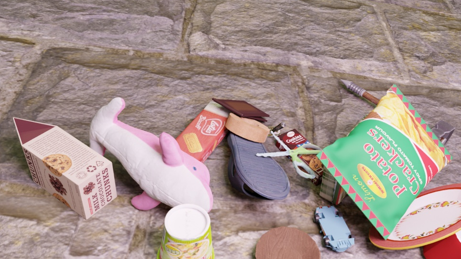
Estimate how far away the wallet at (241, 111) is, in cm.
100.7
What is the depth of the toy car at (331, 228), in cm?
84.3
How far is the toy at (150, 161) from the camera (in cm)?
79.8
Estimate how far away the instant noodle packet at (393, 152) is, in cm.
83.6
